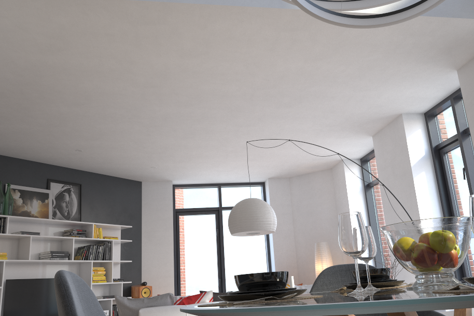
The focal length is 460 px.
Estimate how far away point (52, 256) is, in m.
6.943
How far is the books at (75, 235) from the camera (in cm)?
738.2
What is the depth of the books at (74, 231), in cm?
739.0
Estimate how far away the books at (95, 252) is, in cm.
752.9
